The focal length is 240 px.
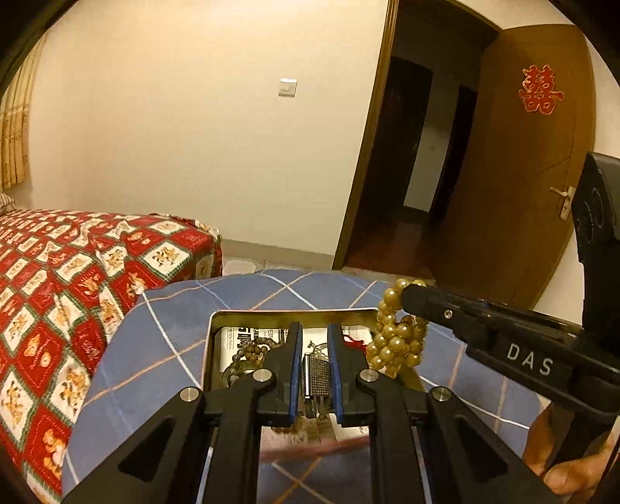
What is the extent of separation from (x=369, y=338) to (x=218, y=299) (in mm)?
204

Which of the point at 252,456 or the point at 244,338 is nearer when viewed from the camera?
the point at 252,456

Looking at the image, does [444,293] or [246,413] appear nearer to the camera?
[246,413]

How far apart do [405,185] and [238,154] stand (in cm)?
237.8

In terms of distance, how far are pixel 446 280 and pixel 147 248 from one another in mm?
1737

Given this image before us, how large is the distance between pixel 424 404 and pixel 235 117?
1373mm

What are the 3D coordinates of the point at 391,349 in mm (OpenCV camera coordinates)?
(50, 51, 137)

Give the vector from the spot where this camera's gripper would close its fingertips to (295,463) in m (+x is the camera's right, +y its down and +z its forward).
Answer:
(-0.014, 0.134, 0.024)

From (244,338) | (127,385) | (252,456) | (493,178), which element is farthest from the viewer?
(493,178)

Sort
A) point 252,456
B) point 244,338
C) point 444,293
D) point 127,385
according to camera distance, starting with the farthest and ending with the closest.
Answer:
point 244,338
point 127,385
point 444,293
point 252,456

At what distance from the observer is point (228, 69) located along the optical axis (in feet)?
2.927

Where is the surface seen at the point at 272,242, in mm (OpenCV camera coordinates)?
(-250, -153, 1466)

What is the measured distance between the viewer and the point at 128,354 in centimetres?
19.1

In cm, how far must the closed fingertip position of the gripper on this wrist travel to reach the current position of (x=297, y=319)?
14.0

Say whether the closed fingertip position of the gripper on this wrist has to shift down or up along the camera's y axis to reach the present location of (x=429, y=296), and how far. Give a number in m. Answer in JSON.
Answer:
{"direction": "up", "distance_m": 0.018}

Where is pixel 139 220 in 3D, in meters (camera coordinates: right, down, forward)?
(-0.455, -0.124, 0.500)

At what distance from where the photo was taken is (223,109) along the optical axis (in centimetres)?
101.6

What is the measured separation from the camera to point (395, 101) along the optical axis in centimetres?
223.2

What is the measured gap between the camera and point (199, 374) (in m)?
0.210

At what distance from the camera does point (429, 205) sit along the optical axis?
2.998 meters

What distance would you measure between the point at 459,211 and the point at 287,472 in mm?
1759

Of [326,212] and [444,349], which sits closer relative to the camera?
[444,349]

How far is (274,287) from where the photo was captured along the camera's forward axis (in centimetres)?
34.3

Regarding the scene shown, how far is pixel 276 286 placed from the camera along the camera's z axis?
345mm

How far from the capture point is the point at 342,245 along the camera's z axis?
1.493 metres

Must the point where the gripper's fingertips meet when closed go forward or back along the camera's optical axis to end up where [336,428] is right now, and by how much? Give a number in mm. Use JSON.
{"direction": "forward", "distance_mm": 57}

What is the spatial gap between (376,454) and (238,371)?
0.179 meters
